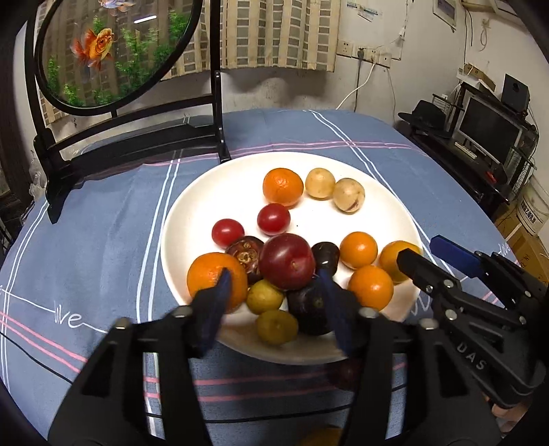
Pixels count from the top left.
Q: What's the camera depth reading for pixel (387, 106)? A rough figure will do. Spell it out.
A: Ninety-five centimetres.
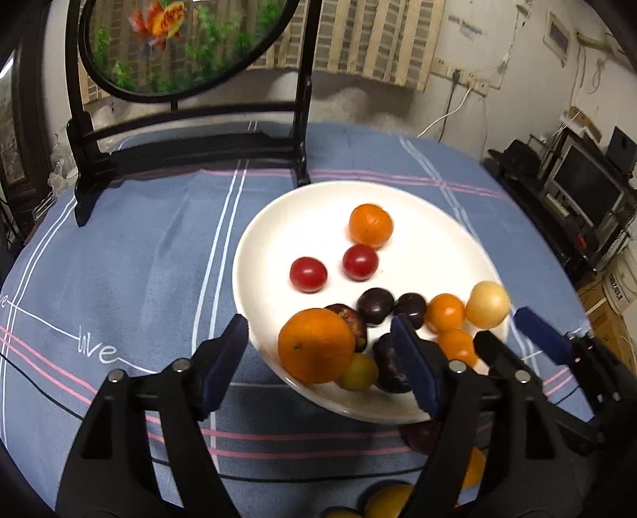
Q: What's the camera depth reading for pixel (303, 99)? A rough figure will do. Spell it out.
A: Twenty-six centimetres.
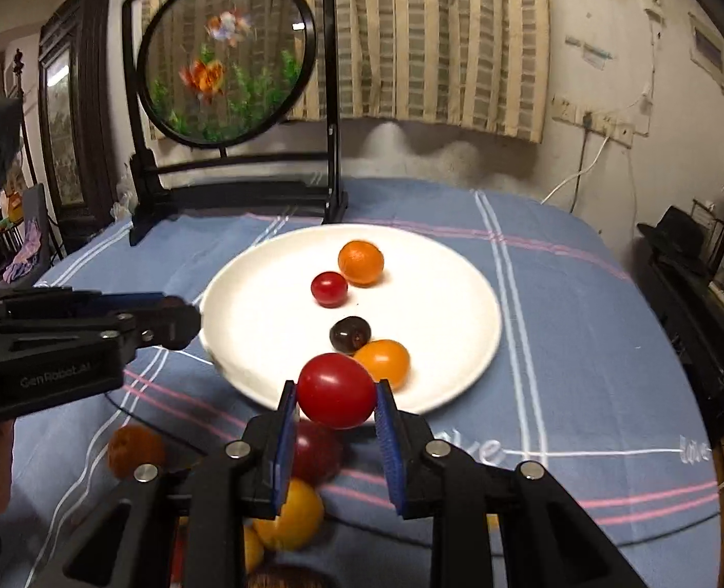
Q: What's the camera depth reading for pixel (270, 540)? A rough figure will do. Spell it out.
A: Eleven centimetres.
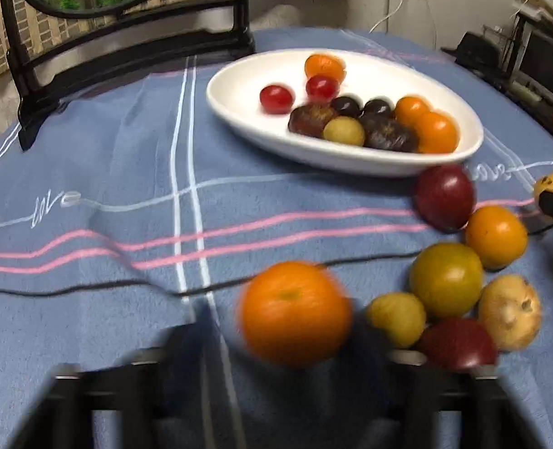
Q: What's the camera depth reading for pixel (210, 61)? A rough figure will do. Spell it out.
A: Thirty-seven centimetres.
